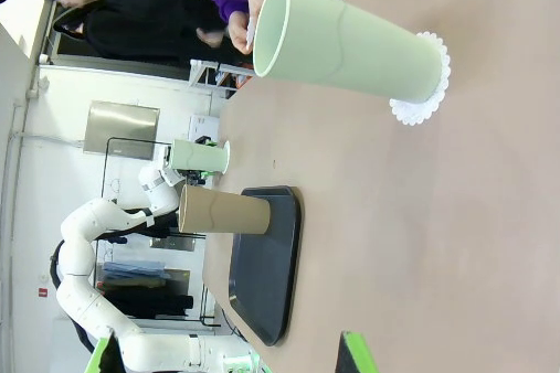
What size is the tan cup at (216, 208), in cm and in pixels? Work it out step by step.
True size ≈ 16.3 cm
Edge pixels: (179, 208), (270, 210)
Apparent size = √((270 − 179)² + (210 − 208)²) = 91 px
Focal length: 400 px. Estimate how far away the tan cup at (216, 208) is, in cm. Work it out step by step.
Distance from the camera = focal length × true size / apparent size = 400 × 16.3 / 91 = 71.6 cm
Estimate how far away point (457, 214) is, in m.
0.287
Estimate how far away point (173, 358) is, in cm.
108.9
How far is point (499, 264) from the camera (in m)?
0.240
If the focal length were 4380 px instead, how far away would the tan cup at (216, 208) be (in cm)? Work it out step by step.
Distance from the camera = focal length × true size / apparent size = 4380 × 16.3 / 91 = 784.5 cm
